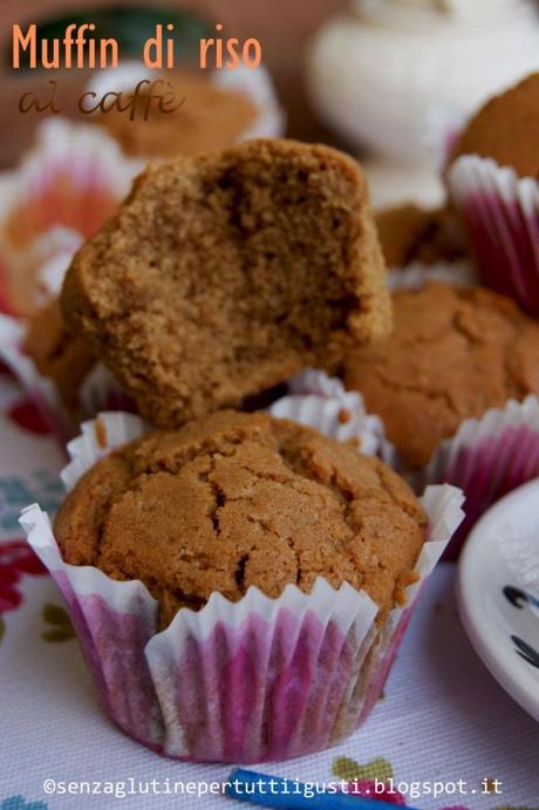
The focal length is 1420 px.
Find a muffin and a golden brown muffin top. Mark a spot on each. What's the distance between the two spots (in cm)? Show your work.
Muffin: pixel (237, 580), depth ≈ 23.5 cm
Golden brown muffin top: pixel (241, 514), depth ≈ 24.3 cm
Offset in the image plane ≈ 1.1 cm
Depth offset = 24.3 - 23.5 = 0.8 cm
Total distance = √(offset in the image plane² + depth offset²) = √(1.1² + 0.8²) = 1.4 cm
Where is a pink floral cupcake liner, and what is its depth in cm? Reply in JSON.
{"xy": [232, 646], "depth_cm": 23.2}
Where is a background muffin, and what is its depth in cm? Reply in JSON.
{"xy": [231, 277], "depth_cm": 28.2}
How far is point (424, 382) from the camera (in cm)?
29.3
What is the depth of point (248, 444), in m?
0.258
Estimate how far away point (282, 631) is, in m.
0.232
